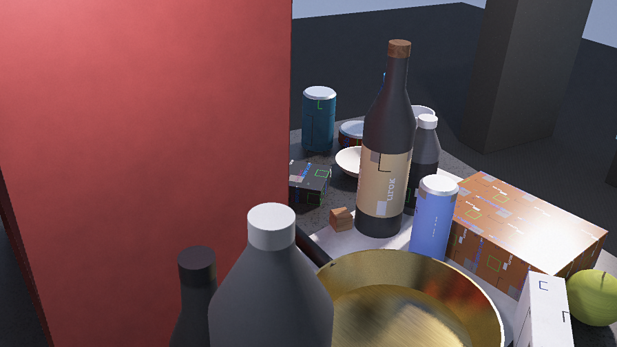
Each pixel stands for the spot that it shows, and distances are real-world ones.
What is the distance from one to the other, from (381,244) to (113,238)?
17.95 inches

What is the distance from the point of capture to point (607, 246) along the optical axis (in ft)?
7.359

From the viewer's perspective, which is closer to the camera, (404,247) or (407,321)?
(407,321)

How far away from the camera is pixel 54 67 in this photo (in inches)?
14.38

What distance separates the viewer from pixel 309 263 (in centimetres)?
76.2

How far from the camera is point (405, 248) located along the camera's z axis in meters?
0.801

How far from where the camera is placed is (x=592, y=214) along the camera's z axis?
8.062 feet

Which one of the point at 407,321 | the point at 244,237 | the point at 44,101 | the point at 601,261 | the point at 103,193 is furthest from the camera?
the point at 601,261

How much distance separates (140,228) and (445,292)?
420mm

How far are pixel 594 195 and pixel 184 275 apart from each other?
105.40 inches

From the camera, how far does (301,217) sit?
864 mm

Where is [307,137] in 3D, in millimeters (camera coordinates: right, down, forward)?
(-2, -73, 1052)

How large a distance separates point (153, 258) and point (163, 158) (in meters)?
0.103

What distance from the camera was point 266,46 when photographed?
1.517 ft

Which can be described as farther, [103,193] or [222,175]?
[222,175]

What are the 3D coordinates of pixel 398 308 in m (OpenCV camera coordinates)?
(0.118, 0.177, 0.685)

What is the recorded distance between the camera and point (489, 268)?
72.9 centimetres

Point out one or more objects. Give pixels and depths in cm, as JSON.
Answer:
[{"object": "cube", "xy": [341, 219], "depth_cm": 81.8}, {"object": "bottle", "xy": [386, 151], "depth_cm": 74.2}, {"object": "can", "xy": [318, 118], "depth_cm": 102.3}, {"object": "box", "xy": [308, 182], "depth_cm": 90.3}]
